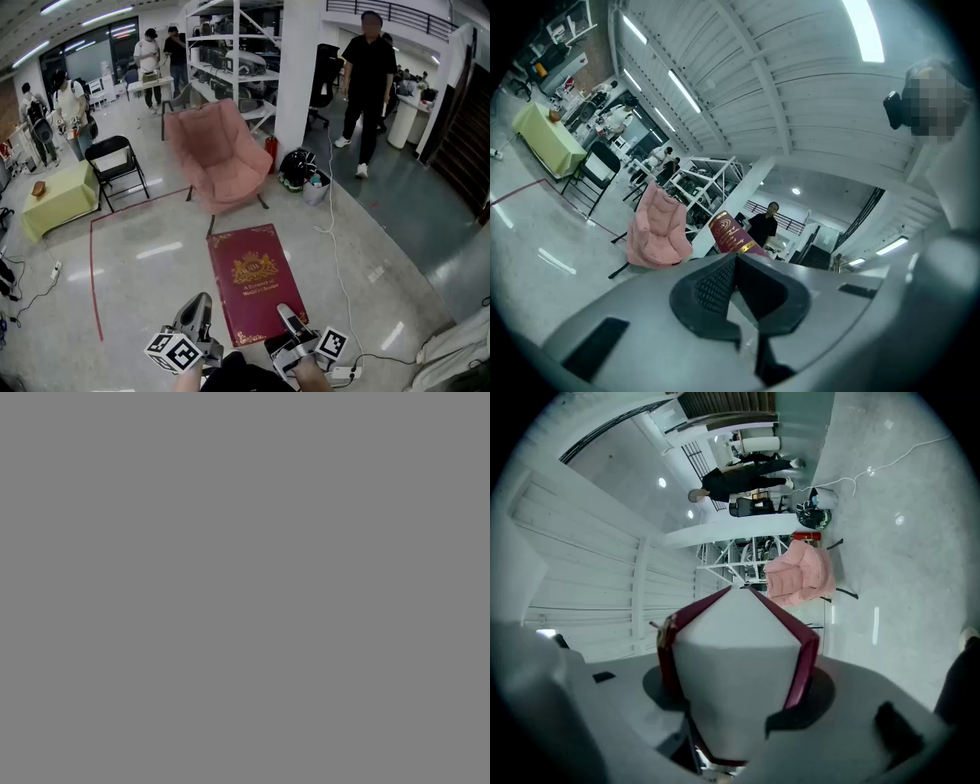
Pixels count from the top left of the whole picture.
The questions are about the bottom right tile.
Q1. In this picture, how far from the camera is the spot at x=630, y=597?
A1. The photo places the spot at x=630, y=597 at a depth of 1.47 m.

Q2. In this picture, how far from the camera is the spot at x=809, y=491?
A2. The photo places the spot at x=809, y=491 at a depth of 1.08 m.

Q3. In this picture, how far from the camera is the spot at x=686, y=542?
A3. The photo places the spot at x=686, y=542 at a depth of 1.95 m.

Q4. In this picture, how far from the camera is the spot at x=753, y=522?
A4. The photo places the spot at x=753, y=522 at a depth of 1.59 m.

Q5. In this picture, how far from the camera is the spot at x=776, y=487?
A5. The photo places the spot at x=776, y=487 at a depth of 3.52 m.

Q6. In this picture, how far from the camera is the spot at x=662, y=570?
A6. The photo places the spot at x=662, y=570 at a depth of 2.21 m.

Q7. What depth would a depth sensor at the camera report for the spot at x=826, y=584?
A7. The camera is separated from the spot at x=826, y=584 by 0.91 m.

